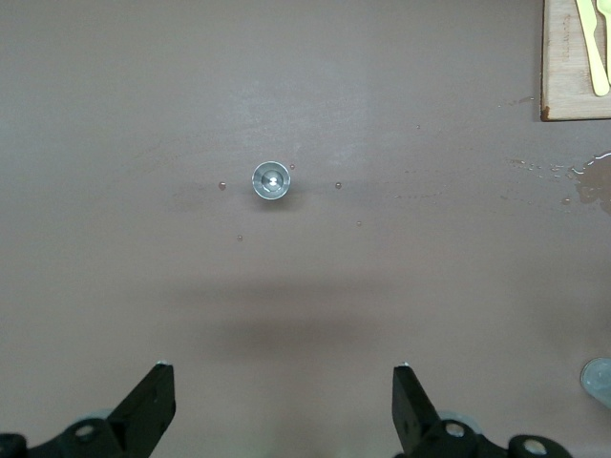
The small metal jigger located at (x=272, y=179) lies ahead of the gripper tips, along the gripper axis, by 34.7 centimeters.
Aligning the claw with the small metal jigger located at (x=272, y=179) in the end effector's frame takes 3.9 centimeters left and 10.4 centimeters up.
